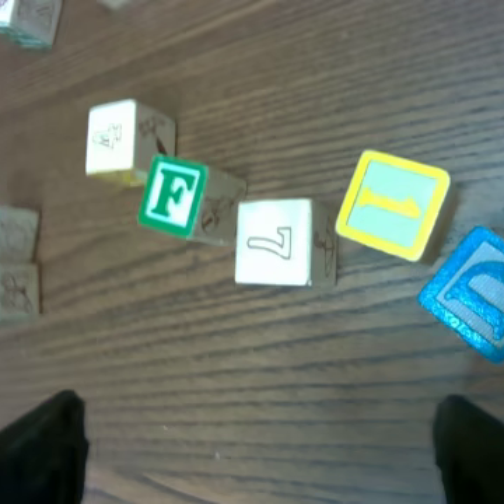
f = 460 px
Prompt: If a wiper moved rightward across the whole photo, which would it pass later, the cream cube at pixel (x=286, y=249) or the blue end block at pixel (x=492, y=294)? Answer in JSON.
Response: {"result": "the blue end block"}

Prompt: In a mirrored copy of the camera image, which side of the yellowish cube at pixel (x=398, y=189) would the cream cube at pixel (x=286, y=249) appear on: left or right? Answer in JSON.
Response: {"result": "right"}

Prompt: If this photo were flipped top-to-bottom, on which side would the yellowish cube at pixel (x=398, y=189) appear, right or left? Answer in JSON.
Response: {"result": "right"}

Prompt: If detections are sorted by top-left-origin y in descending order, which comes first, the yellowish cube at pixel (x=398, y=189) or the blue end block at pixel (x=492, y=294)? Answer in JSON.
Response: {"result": "the blue end block"}

